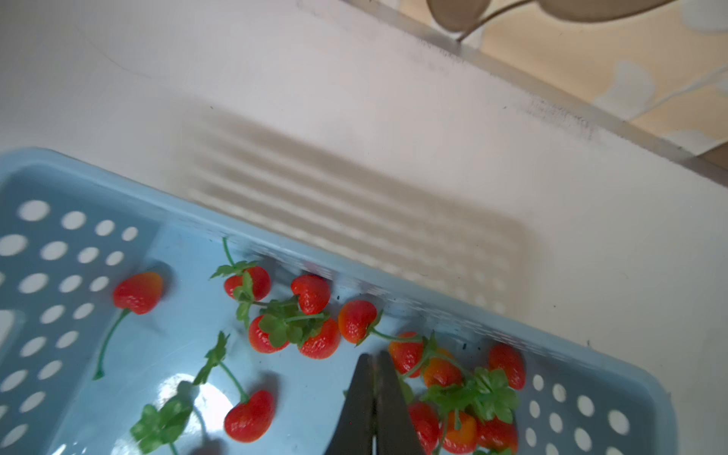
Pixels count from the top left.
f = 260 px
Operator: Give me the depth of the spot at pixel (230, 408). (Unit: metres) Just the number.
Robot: 0.158
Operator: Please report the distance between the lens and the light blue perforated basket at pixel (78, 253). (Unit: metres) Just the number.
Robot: 0.128
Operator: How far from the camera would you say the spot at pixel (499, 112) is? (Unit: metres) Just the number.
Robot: 0.239
